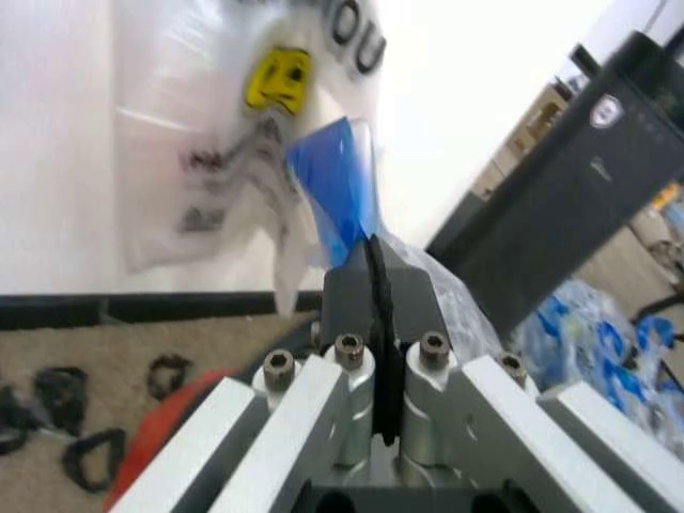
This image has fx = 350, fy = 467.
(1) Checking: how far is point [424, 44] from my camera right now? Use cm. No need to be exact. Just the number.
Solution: 45
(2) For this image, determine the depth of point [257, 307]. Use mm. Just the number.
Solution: 645
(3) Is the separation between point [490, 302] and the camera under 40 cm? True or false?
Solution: False
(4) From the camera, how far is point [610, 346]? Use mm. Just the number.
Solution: 1036
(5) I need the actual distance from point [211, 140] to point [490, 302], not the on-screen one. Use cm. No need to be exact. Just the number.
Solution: 69
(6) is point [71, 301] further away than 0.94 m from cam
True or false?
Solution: False
